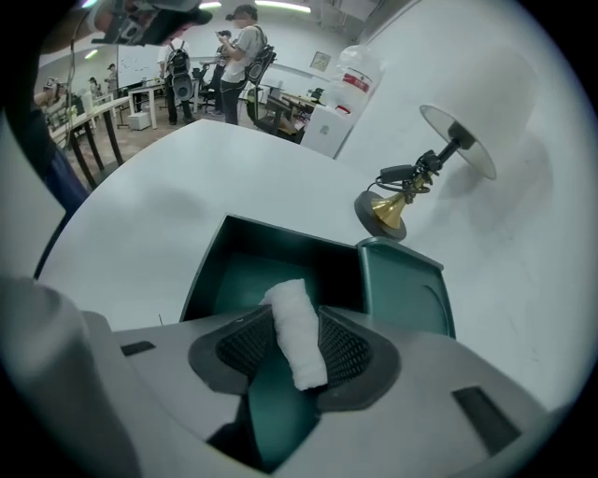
**Question:** Is point (350, 118) more in the foreground than point (426, 253)? Yes or no?
**Answer:** no

**Question:** How do point (201, 274) and point (356, 237) compare, which is closer to the camera?
**Answer:** point (201, 274)

**Question:** In this picture, how far from the camera is point (382, 283), in millimetres? Digits only.
**Answer:** 106

**Question:** Where along the depth axis is point (217, 222), counting from the camera, in millimetres? Digits only.
**Answer:** 163

